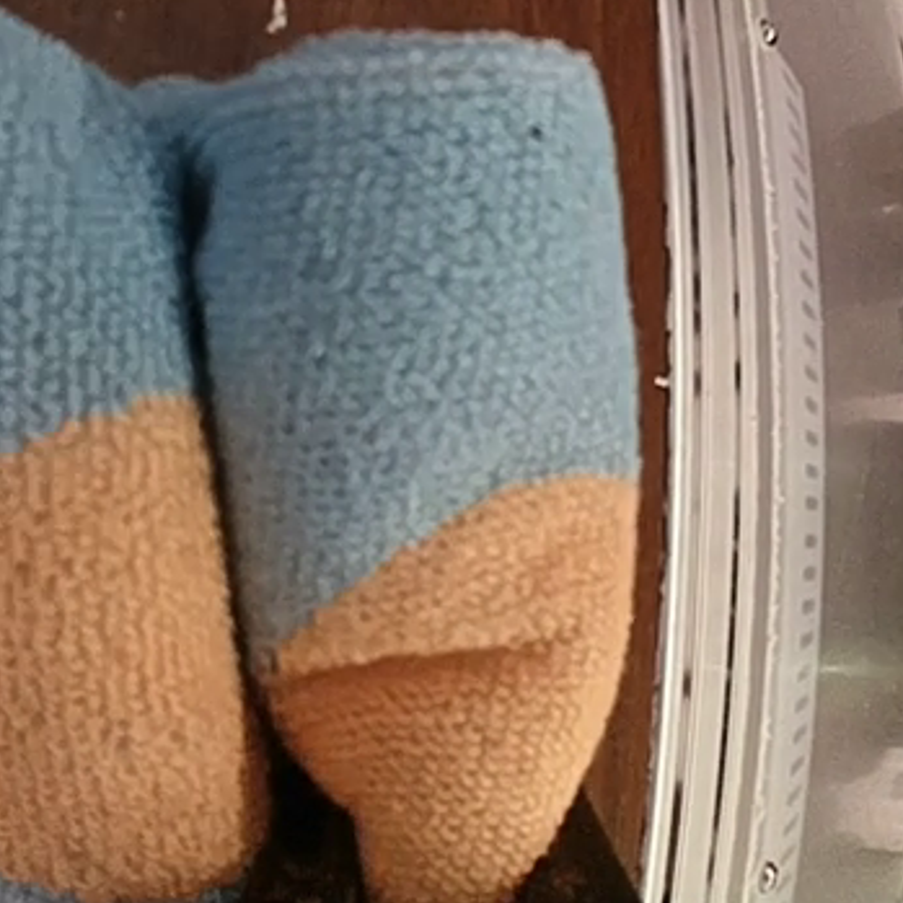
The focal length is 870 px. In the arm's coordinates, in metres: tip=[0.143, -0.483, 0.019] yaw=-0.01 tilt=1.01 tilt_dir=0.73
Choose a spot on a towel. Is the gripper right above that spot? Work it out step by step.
Towel: pixel (11, 373)
Going straight down, the gripper lands at: (338, 756)
Error right in the image ≈ -0.055 m
Error up in the image ≈ 0.042 m
Image right, in the arm's axes = (cos(yaw), sin(yaw)) = (cos(-0.01), sin(-0.01)) = (1.000, -0.010)
Image up, in the arm's axes = (-sin(yaw), cos(yaw)) = (0.010, 1.000)
Move = error right × image right + error up × image up = -0.055 × (1.000, -0.010) + 0.042 × (0.010, 1.000) = (-0.055, 0.043) m
Target = tip + move = (0.143, -0.483) + (-0.055, 0.043) = (0.088, -0.440) m
Length of the move = √((-0.055)² + 0.043²) = 0.070 m
Lined up (within 0.02 m)? 0.070 ≥ 0.02, so no
